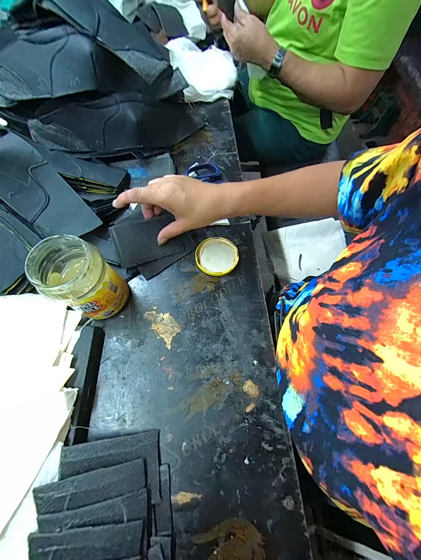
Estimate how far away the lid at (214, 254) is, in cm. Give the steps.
Opposite edges: (194, 257), (239, 257)
True span ≈ 7.7 cm
Span in pixels = 239 - 194 = 45 px
Focal length ≈ 230 px
Distance from the camera = focal length × true span / span in pixels = 230 × 7.7 / 45 = 39.4 cm
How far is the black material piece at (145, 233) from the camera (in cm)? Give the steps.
Opposite edges: (112, 242), (173, 219)
True span ≈ 10.7 cm
Span in pixels = √((173 - 112)² + (242 - 219)²) = 65 px
Distance from the camera = focal length × true span / span in pixels = 230 × 10.7 / 65 = 37.9 cm
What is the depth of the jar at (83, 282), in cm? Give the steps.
Opposite edges: (29, 251), (128, 300)
True span ≈ 14.4 cm
Span in pixels = √((128 - 29)² + (300 - 251)²) = 110 px
Distance from the camera = focal length × true span / span in pixels = 230 × 14.4 / 110 = 30.1 cm
